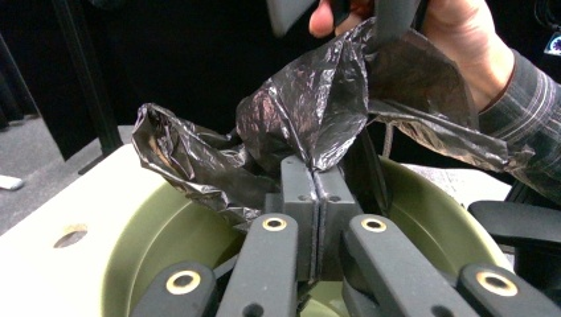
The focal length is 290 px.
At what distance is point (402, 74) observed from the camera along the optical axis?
5.44 inches

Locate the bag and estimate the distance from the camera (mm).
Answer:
(311,99), 126 mm

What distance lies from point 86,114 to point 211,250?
1.561 meters

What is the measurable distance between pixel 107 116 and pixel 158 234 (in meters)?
1.540

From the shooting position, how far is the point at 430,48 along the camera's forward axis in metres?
0.122

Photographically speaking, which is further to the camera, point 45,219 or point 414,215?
point 45,219

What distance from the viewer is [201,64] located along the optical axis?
1384mm

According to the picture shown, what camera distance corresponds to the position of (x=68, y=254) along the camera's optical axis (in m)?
0.375

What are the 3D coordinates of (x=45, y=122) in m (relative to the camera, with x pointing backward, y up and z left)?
(-1.260, 0.162, 1.040)

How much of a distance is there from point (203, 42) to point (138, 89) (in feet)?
1.601

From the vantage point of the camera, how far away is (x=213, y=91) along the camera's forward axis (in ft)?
4.779

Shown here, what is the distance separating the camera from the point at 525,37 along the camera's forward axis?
1.052 m

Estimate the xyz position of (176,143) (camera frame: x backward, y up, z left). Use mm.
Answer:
(-143, 8, 52)

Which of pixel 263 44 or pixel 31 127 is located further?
pixel 31 127

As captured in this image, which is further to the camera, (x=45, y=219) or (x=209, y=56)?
(x=209, y=56)

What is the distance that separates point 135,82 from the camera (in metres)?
1.516

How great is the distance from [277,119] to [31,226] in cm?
46.8

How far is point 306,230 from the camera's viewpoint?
85 millimetres
